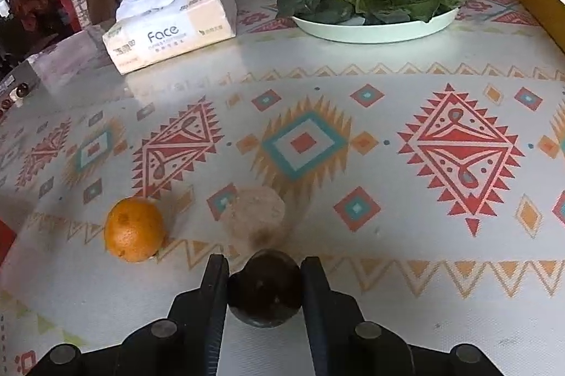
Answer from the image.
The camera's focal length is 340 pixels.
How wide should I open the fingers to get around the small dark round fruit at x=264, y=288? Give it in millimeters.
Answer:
Approx. 28 millimeters
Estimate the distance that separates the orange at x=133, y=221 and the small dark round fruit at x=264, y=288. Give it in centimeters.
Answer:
Approx. 8.1 centimeters
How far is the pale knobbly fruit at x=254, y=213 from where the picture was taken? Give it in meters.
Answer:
Approx. 0.147 meters
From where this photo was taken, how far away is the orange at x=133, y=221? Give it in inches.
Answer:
Approx. 6.1 inches
